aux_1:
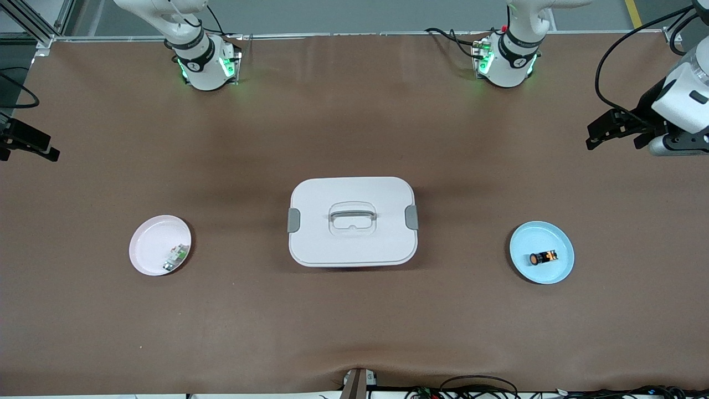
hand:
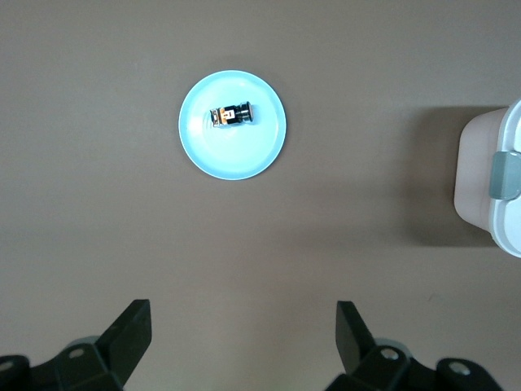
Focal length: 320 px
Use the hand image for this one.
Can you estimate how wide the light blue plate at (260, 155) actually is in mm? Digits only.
187

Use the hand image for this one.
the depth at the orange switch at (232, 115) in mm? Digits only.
521

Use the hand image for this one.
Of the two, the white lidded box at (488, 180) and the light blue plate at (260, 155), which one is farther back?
light blue plate

